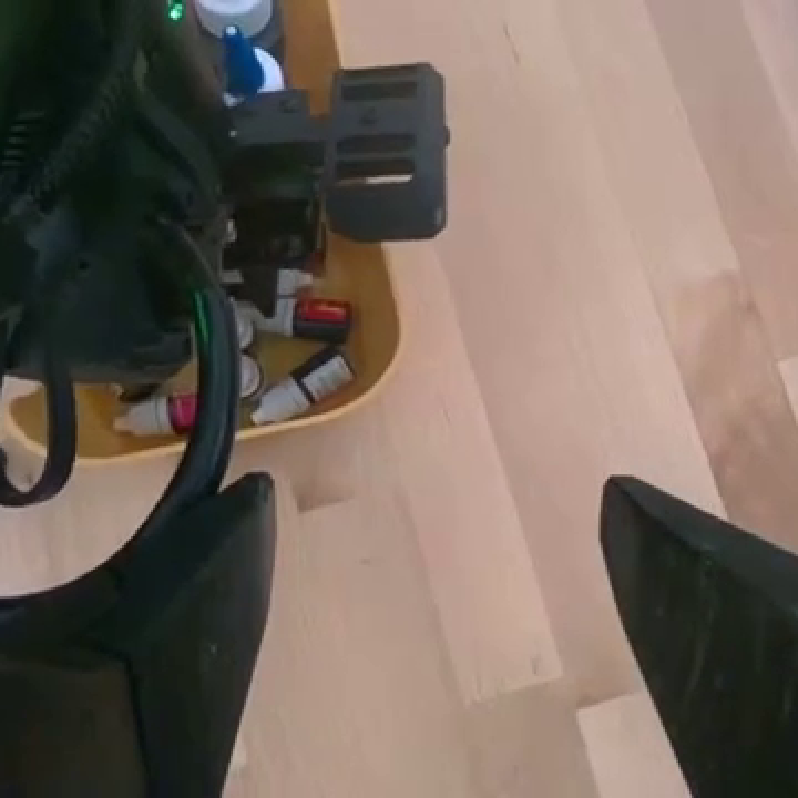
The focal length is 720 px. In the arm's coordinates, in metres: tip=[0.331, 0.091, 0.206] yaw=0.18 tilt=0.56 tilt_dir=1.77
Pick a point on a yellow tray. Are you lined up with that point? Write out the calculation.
Yellow tray: pixel (353, 280)
Where the gripper would land: (410, 535)
Error right in the image: about -0.026 m
Error up in the image: about 0.112 m
Image right, in the arm's axes = (cos(yaw), sin(yaw)) = (cos(0.18), sin(0.18)) = (0.984, 0.179)
Image up, in the arm's axes = (-sin(yaw), cos(yaw)) = (-0.179, 0.984)
Move = error right * image right + error up * image up = -0.026 * (0.984, 0.179) + 0.112 * (-0.179, 0.984) = (-0.046, 0.106) m
Target = tip + move = (0.331, 0.091) + (-0.046, 0.106) = (0.285, 0.197) m
Distance to move = sqrt((-0.046)^2 + 0.106^2) = 0.116 m
Lined up (within 0.02 m)? 0.116 >= 0.02, so no
